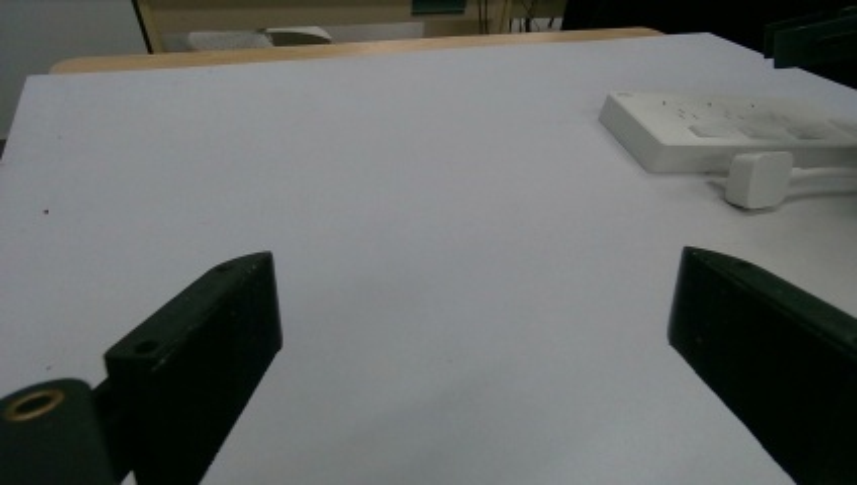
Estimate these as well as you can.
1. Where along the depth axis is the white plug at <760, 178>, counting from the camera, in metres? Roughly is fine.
I'd say 0.28 m.
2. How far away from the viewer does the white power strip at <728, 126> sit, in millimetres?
Somewhere near 335 mm.
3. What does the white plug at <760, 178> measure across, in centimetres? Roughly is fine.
I'd say 4 cm.
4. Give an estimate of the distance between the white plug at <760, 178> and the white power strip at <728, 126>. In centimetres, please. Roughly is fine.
They're about 7 cm apart.
